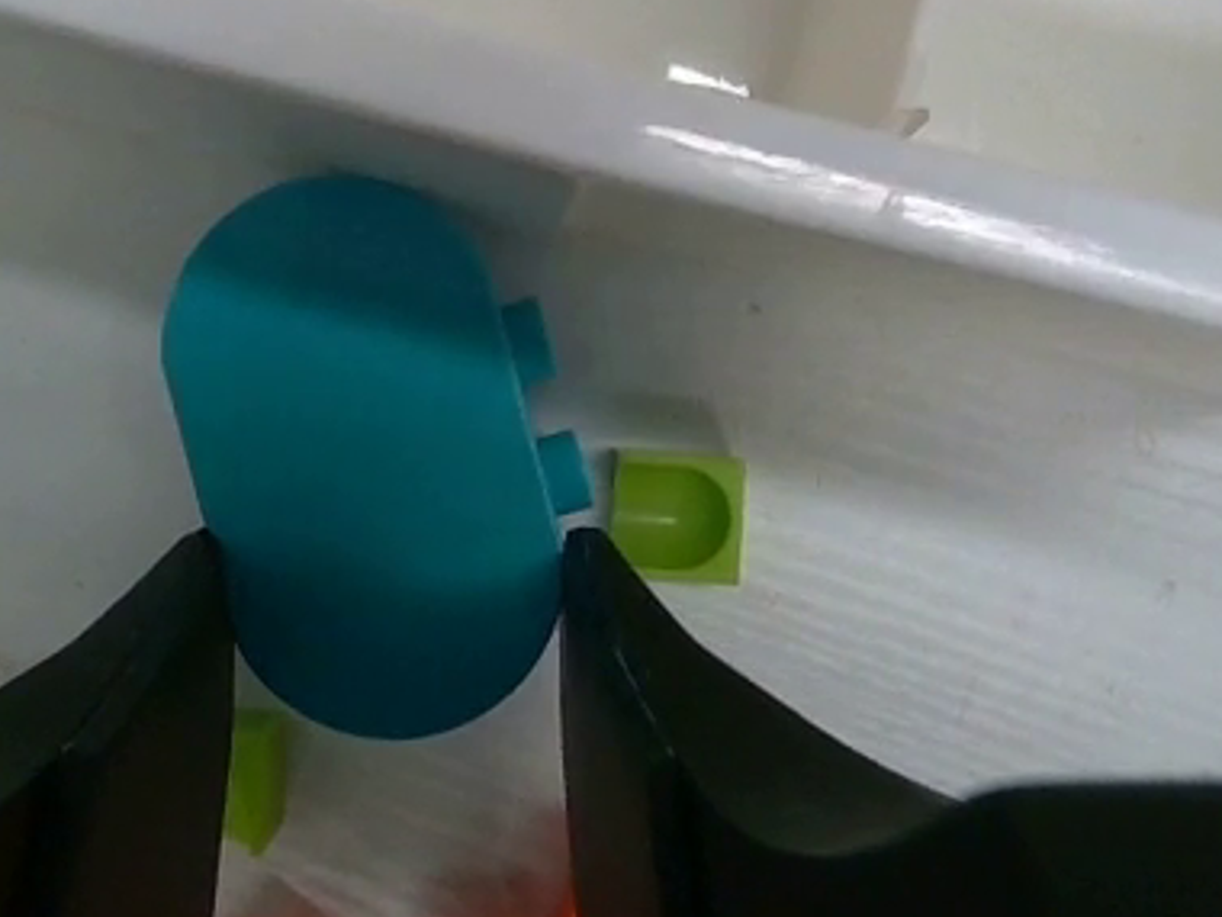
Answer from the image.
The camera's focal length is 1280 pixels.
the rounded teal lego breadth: 1.5 inches
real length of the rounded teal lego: 2.5 inches
